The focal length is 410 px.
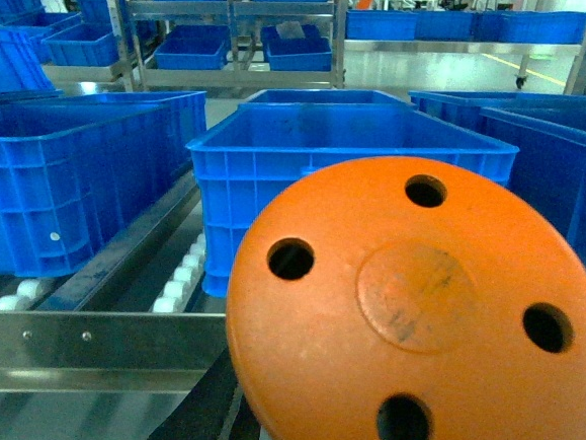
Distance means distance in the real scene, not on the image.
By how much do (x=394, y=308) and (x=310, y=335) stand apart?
1.6 cm

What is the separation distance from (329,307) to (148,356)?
378 mm

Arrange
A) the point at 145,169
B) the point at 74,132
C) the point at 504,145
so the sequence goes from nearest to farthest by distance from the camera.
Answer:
the point at 504,145 → the point at 74,132 → the point at 145,169

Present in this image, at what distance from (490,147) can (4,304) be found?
537 mm

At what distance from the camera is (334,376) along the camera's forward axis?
0.068 metres

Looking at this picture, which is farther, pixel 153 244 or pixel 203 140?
pixel 153 244

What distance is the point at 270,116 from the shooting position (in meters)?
0.778

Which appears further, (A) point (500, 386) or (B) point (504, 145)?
(B) point (504, 145)

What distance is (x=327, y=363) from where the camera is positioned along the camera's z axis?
0.069m

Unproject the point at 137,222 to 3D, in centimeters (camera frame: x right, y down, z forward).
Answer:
(-22.7, 0.4, 60.3)

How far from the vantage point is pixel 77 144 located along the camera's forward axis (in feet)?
1.585

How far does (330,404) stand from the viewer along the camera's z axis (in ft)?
0.218

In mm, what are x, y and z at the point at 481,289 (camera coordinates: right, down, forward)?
(35, 13, 73)

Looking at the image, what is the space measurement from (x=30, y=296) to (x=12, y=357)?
82 millimetres

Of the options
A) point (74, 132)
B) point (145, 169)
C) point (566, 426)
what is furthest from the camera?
point (145, 169)

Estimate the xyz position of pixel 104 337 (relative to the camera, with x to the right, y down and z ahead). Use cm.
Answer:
(-18.1, 11.3, 39.3)

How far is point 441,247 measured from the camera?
0.254ft

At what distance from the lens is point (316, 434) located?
65 mm

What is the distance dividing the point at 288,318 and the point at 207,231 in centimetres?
35.7

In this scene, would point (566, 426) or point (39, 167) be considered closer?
point (566, 426)

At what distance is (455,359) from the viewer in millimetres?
68

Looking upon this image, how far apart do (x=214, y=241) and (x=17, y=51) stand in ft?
3.485

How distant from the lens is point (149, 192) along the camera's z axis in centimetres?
71.7
